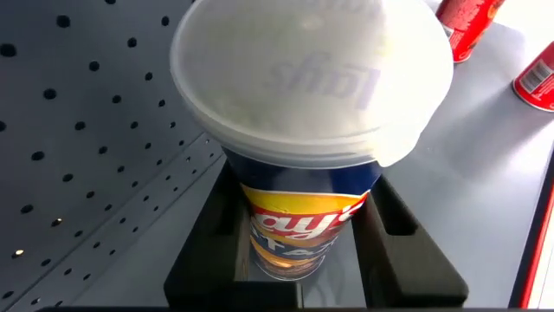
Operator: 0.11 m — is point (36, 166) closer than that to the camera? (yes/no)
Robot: no
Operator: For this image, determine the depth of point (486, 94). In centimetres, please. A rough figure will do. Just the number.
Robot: 34
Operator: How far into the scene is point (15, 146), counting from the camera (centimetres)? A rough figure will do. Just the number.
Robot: 15
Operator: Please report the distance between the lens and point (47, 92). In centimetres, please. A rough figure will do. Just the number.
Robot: 15
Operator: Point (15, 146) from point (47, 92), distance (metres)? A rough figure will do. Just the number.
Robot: 0.03
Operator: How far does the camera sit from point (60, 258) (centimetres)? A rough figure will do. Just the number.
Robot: 20
